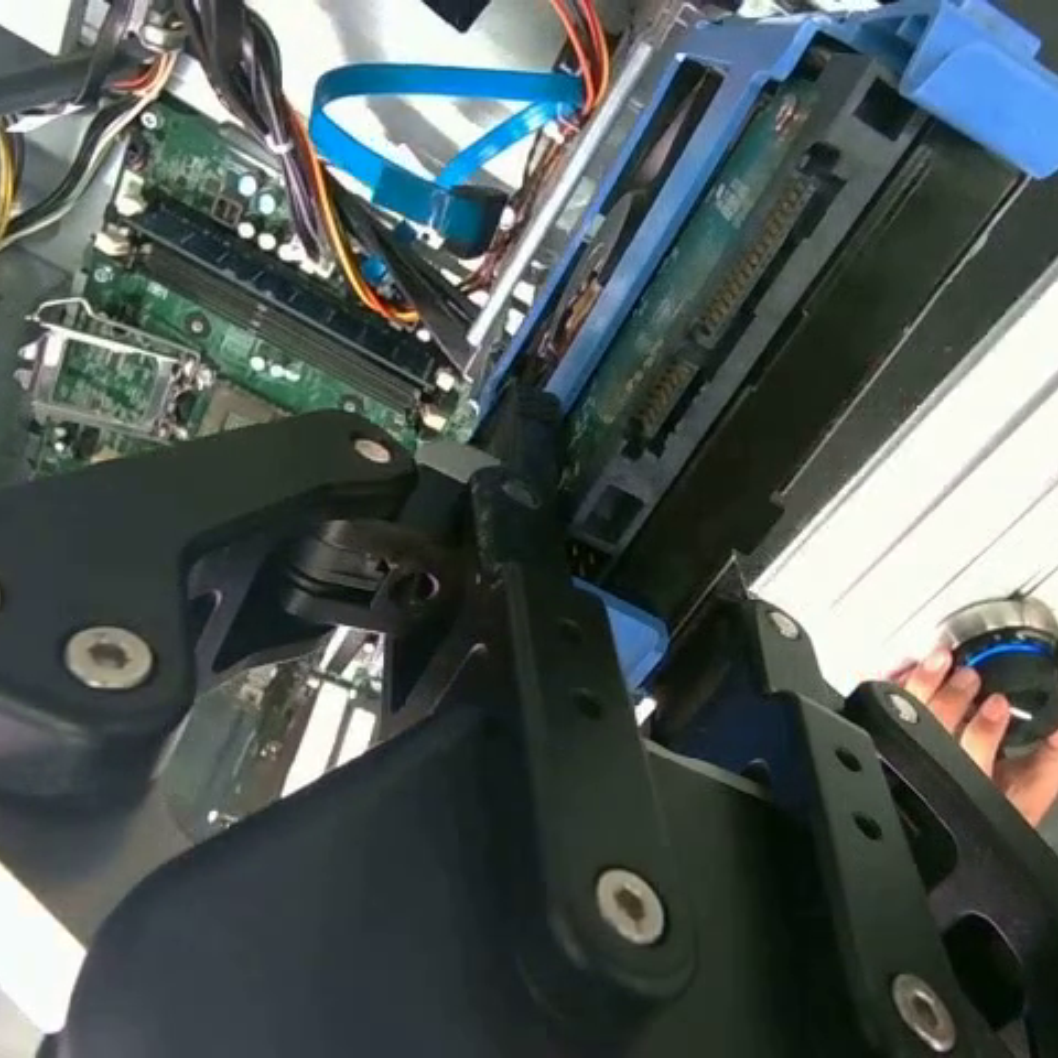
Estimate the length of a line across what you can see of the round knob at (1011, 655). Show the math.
Real size ≈ 7.3 cm
Endpoints: (984, 601), (1050, 733)
Size in the image = √((1050 − 984)² + (733 − 601)²) = 148 px
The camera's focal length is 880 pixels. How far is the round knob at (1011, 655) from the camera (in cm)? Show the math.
Depth = focal length × real size ÷ size in the image = 880 × 7.3 ÷ 148 = 43.4 cm
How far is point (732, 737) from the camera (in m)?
0.107
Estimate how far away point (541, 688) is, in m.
0.080
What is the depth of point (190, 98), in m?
0.343
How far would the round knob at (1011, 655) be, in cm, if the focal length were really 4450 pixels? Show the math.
Depth = focal length × real size ÷ size in the image = 4450 × 7.3 ÷ 148 = 219.5 cm
